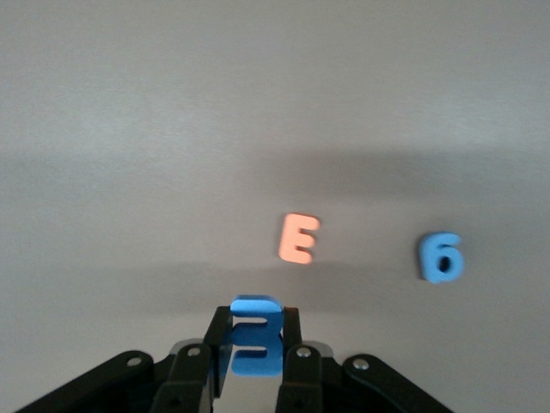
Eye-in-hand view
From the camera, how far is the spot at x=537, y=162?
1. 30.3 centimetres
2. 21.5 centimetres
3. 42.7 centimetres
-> 2
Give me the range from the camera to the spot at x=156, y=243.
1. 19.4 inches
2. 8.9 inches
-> 2
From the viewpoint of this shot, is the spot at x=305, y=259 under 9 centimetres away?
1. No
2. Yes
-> 1
